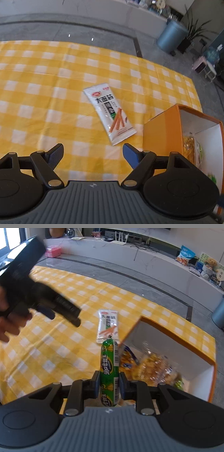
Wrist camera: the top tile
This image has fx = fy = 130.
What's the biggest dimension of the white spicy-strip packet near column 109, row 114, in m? Around 0.134 metres.
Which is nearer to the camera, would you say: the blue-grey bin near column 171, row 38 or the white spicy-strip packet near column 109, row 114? The white spicy-strip packet.
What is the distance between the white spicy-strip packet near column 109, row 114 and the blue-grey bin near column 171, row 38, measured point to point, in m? Around 1.372 metres.
